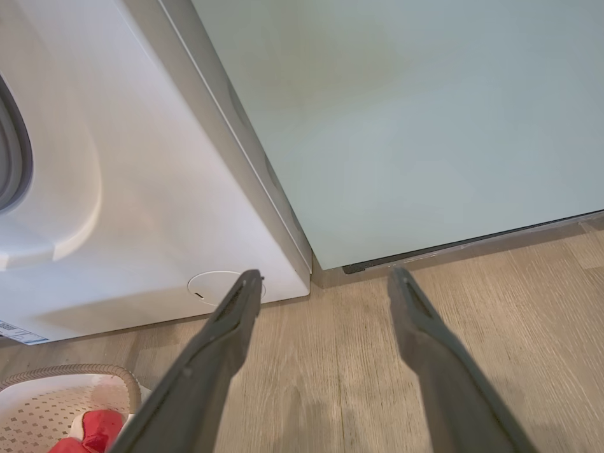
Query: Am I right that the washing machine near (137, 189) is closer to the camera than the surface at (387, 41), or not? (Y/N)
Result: N.
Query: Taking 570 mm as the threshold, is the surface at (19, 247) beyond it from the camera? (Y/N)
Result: N.
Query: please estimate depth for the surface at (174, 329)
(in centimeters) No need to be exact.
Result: 57 cm.
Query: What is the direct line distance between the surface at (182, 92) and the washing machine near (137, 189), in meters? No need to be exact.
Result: 0.12 m.
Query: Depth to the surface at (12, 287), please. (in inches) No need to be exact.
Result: 18 in.
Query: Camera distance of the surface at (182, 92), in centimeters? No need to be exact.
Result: 24 cm.
